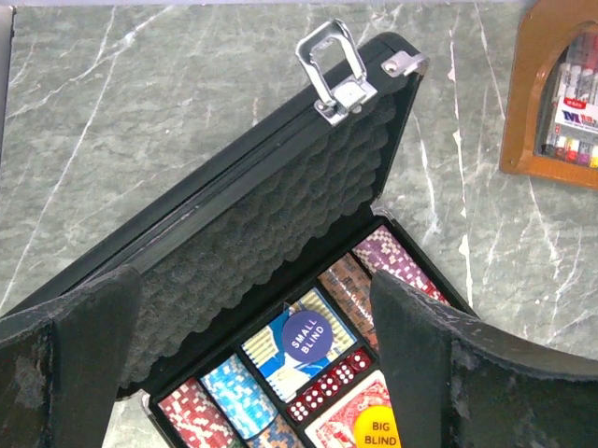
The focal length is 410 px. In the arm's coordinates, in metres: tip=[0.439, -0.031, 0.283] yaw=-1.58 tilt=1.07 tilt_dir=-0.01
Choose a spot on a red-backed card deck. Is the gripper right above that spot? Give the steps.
Red-backed card deck: at (331, 429)
Where the gripper would land: (264, 290)
Error right in the image ≈ 0.062 m
Error up in the image ≈ -0.126 m
Image right, in the arm's axes = (cos(yaw), sin(yaw)) = (cos(-1.58), sin(-1.58)) = (-0.009, -1.000)
Image up, in the arm's axes = (-sin(yaw), cos(yaw)) = (1.000, -0.009)
Move = error right × image right + error up × image up = 0.062 × (-0.009, -1.000) + (-0.126) × (1.000, -0.009) = (-0.127, -0.061) m
New position = tip + move = (0.439, -0.031) + (-0.127, -0.061) = (0.312, -0.092) m
Distance to move = √((-0.127)² + (-0.061)²) = 0.141 m
Lined up (within 0.02 m)? 0.141 ≥ 0.02, so no
